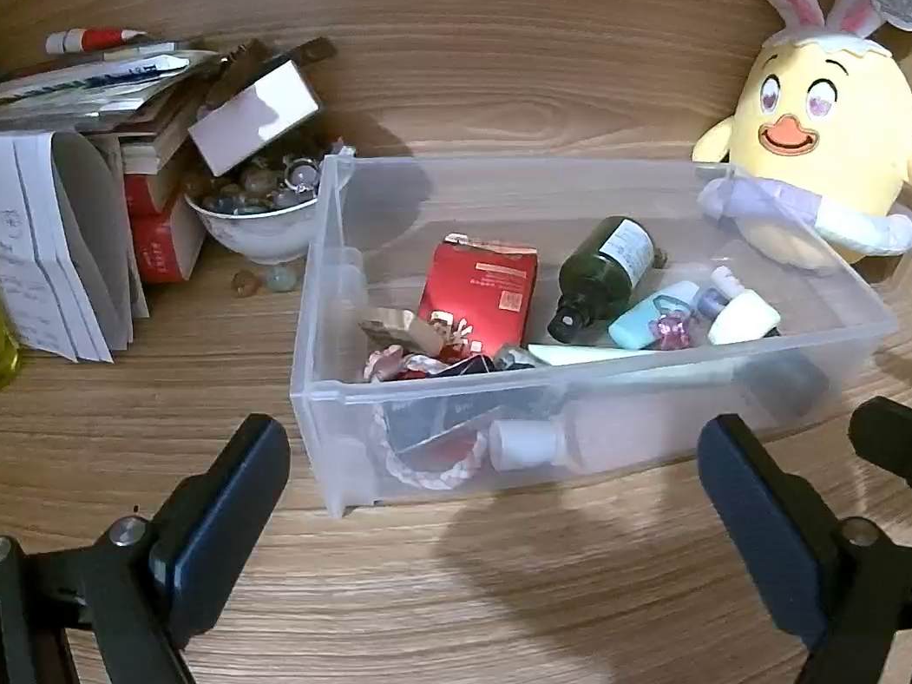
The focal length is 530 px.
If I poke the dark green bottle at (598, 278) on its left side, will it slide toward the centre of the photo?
No
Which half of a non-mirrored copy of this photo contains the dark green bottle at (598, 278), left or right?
Right
